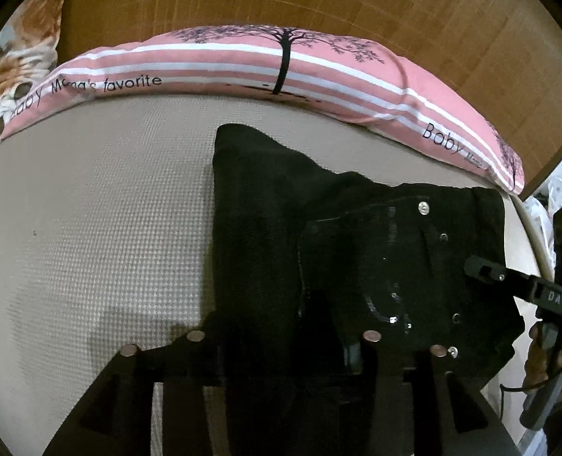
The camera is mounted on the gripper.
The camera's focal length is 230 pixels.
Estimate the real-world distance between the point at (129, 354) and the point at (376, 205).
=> They're about 148 millimeters apart.
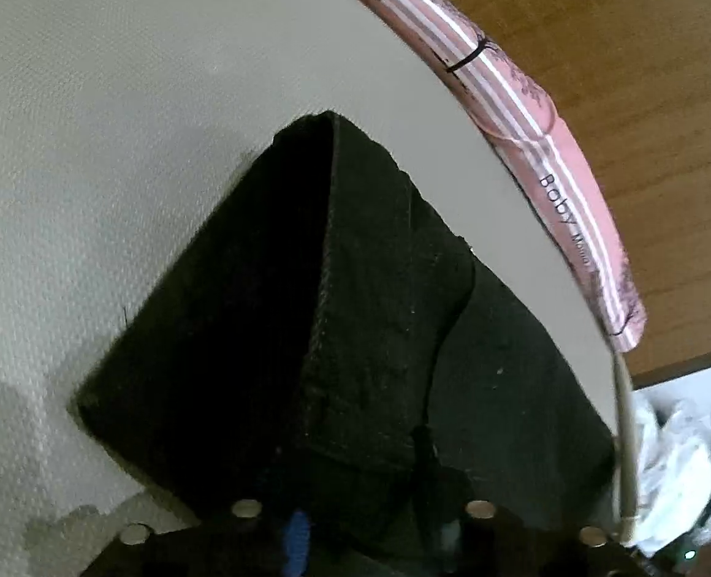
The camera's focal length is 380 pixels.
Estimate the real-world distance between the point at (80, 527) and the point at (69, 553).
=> They're about 11 millimeters apart.
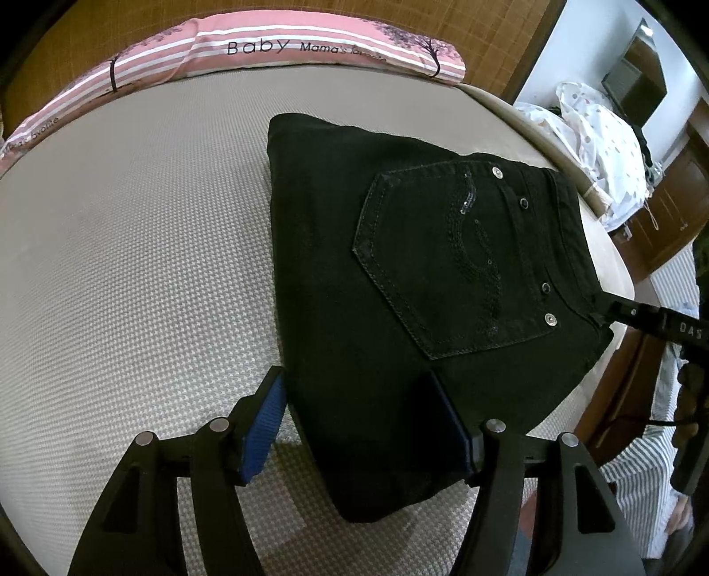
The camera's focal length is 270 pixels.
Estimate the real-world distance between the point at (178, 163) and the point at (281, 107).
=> They're about 136 millimeters apart.
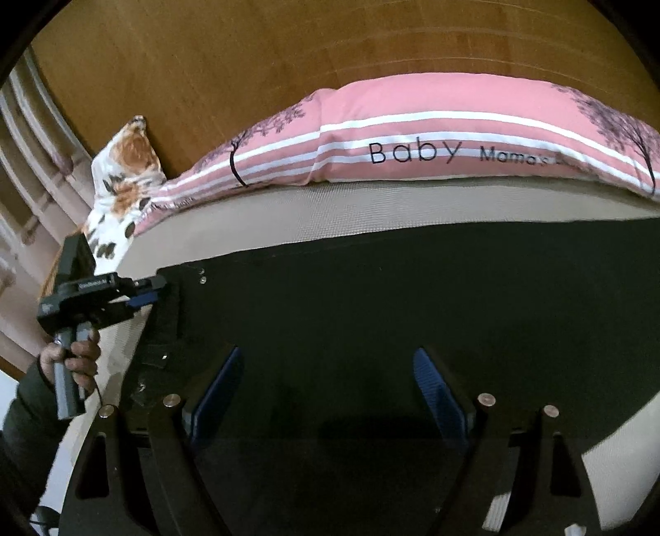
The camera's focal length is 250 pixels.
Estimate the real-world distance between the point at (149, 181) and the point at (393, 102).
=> They're about 674 millimeters apart.
